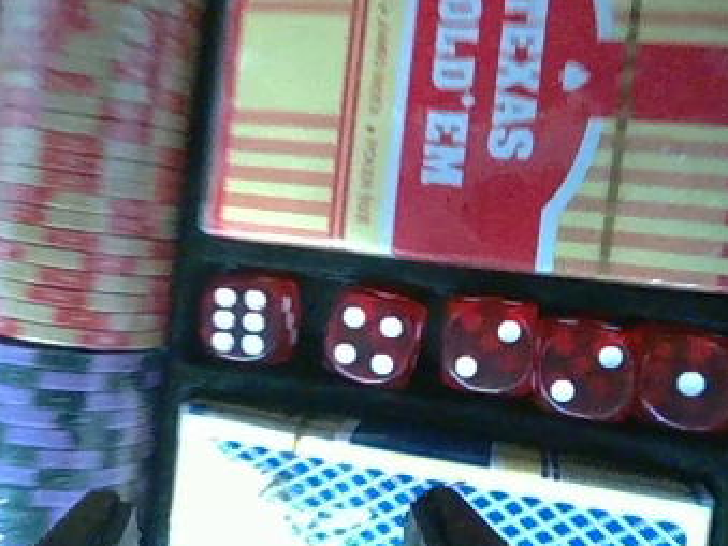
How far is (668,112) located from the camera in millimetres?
139

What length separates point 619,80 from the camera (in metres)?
0.140

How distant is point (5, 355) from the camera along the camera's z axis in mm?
142

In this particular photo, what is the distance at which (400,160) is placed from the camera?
14.6 centimetres

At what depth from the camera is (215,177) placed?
0.153 meters

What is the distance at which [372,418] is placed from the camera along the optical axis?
158 mm

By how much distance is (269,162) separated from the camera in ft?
0.495

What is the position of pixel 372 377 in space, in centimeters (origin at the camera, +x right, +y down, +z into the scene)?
(0.1, 1.9, 15.4)

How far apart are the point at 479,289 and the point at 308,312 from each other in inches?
1.28

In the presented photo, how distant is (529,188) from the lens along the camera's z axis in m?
0.143

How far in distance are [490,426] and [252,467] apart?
0.142 feet

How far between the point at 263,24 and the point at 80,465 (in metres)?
0.085

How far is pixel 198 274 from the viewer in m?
0.160

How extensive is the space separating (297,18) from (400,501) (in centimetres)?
8.7

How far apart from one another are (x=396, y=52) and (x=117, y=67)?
0.049m

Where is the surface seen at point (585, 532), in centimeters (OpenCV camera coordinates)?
(3.5, 4.2, 14.4)

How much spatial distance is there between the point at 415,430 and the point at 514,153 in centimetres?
5.2

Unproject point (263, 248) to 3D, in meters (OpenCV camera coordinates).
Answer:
(-0.019, -0.005, 0.158)
